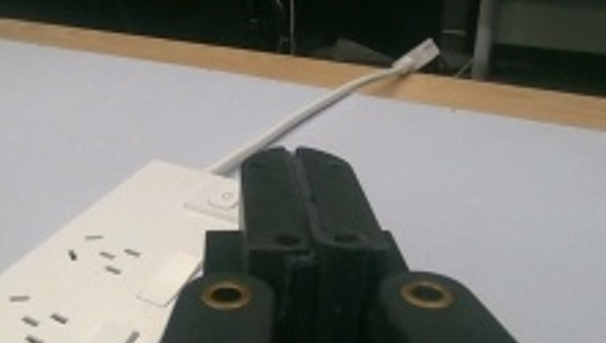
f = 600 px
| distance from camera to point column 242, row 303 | 7 cm |
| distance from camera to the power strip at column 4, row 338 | 21 cm |
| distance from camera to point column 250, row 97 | 45 cm |
